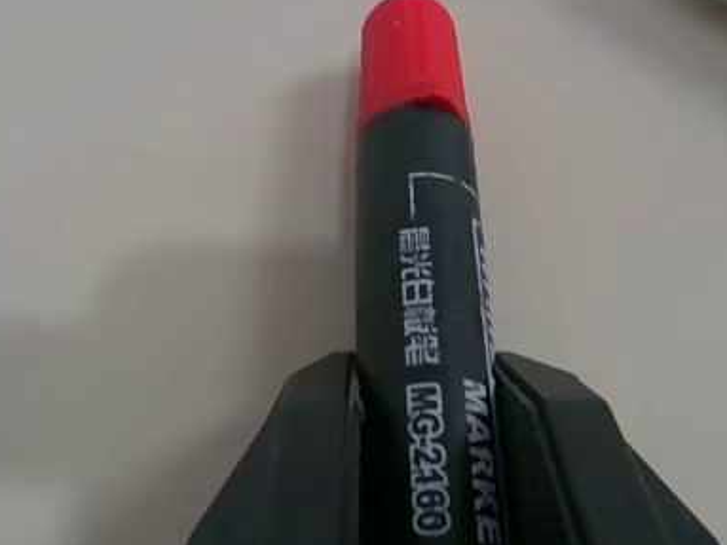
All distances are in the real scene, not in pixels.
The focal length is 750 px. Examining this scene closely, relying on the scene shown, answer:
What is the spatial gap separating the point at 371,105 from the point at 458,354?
48 mm

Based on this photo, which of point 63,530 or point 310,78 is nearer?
point 63,530

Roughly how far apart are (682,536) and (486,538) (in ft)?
0.063

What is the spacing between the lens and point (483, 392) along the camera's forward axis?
8.4 centimetres

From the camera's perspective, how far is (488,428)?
3.20 inches

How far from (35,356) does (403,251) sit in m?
0.056

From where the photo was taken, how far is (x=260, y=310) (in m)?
0.111

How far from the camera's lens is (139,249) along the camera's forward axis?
117 millimetres

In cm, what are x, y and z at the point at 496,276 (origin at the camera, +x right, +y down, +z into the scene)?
(2.0, 0.1, 11.2)

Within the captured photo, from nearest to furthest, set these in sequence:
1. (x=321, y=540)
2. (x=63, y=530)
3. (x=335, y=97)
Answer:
(x=321, y=540) → (x=63, y=530) → (x=335, y=97)

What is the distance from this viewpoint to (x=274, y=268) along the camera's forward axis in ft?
0.377

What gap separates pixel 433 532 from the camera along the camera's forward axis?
74mm

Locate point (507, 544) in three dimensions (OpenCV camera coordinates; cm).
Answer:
(1.5, 2.7, 7.4)

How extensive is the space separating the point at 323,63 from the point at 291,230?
0.122 feet

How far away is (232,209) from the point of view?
121 mm

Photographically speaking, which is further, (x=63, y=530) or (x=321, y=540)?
(x=63, y=530)

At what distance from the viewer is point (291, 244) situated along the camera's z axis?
11.7cm

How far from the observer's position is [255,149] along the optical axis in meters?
0.127

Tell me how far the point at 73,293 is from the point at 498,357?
64 mm

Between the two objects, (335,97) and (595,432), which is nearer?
(595,432)

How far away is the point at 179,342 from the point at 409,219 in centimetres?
3.8

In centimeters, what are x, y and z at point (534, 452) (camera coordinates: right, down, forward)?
(1.6, 1.7, 7.0)

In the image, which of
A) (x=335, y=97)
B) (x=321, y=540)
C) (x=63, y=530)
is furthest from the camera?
(x=335, y=97)
